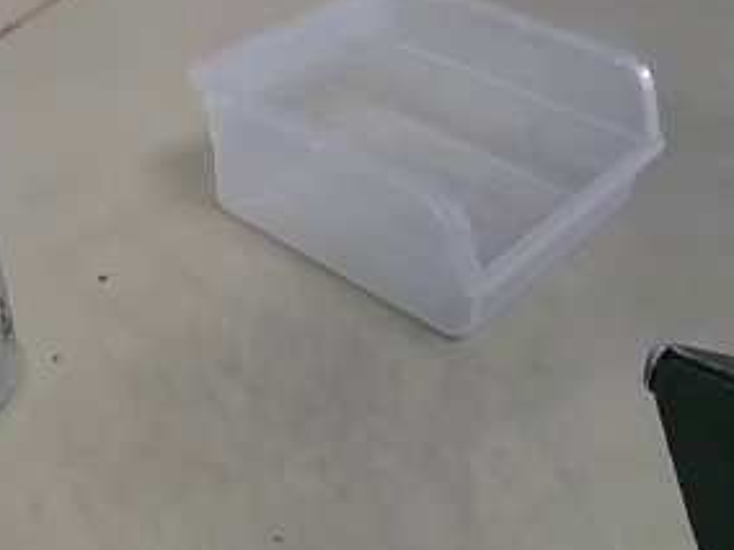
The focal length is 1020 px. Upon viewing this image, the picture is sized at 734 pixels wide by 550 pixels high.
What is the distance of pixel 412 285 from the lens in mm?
265

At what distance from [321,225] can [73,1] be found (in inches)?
7.72

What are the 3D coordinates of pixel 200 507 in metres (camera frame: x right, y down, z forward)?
(-0.036, 0.050, 0.215)

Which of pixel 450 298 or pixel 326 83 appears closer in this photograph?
pixel 450 298

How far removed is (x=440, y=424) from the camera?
9.47 inches

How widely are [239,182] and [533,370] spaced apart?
0.322ft

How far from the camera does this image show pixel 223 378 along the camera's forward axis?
0.247m

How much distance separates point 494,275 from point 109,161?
5.22 inches

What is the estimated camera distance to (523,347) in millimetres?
264

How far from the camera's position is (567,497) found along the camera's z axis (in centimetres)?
22.7

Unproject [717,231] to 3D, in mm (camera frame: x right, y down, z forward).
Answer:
(101, -13, 313)

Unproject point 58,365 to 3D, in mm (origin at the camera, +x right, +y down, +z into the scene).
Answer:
(-77, 23, 245)

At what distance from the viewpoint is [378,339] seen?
0.262 m

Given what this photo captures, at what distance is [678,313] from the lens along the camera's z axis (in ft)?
0.920

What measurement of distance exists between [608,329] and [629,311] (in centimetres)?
1.0

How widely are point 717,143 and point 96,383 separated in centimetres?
22.4

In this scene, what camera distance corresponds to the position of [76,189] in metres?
0.304

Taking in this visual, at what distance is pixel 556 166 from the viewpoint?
0.325 metres

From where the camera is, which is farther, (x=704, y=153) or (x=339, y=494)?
(x=704, y=153)

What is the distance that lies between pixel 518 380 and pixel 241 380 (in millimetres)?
68

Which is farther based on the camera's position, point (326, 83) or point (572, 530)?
point (326, 83)
